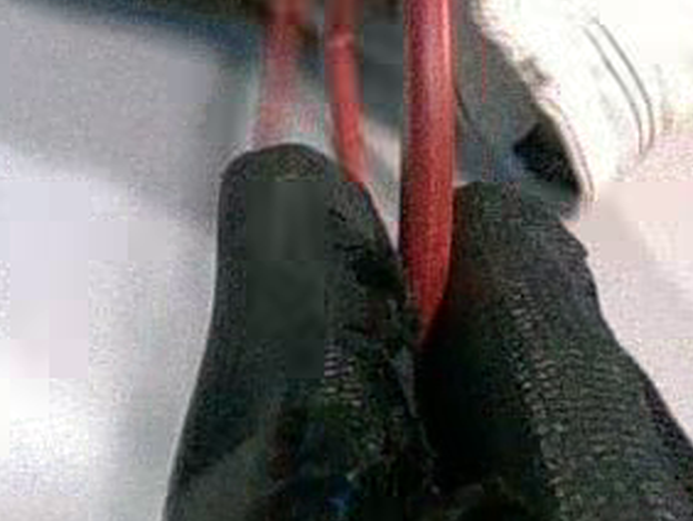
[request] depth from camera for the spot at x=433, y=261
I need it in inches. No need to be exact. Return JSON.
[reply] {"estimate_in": 3}
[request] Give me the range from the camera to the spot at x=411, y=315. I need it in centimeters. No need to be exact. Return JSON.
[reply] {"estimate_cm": 7}
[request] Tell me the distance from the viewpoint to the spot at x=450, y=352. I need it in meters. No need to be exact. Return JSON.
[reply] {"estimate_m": 0.07}
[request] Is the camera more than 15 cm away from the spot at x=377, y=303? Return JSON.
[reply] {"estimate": false}
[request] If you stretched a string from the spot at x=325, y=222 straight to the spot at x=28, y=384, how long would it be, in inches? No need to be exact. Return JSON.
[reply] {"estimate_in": 7}
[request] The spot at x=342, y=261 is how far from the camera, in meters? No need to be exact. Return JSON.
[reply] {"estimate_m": 0.07}
